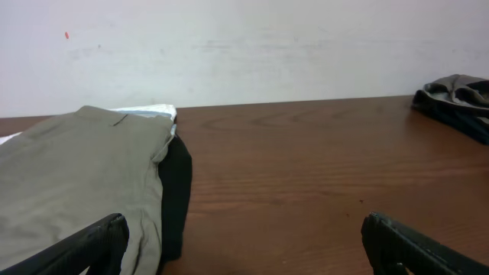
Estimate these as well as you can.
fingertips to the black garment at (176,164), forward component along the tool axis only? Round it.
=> 25 centimetres
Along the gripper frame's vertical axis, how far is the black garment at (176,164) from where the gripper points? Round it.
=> Down by 13 centimetres
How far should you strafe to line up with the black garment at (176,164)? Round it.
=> Left by 11 centimetres
